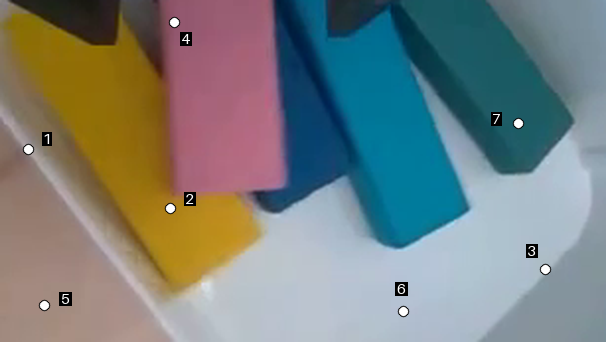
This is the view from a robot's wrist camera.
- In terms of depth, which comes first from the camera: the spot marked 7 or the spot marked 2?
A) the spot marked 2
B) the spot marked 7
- A
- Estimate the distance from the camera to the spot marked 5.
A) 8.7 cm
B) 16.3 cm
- B
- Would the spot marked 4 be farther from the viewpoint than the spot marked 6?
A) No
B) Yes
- A
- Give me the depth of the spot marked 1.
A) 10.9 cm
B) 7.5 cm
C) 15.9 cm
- C
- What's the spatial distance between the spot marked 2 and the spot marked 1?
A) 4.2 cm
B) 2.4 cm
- A
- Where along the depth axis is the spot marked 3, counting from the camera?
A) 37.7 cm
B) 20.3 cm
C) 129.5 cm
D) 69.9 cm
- B
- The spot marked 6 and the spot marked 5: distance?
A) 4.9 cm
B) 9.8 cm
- B
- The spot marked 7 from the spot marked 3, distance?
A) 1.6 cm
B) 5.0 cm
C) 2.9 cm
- B
